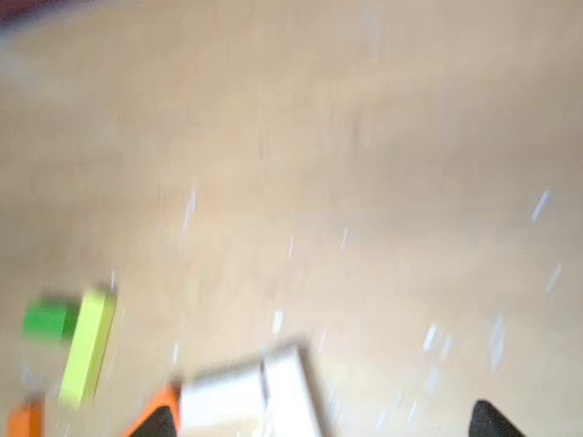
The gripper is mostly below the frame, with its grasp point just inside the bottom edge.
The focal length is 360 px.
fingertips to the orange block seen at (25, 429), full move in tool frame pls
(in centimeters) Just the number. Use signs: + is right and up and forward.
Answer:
(-27.2, -22.4, +15.2)
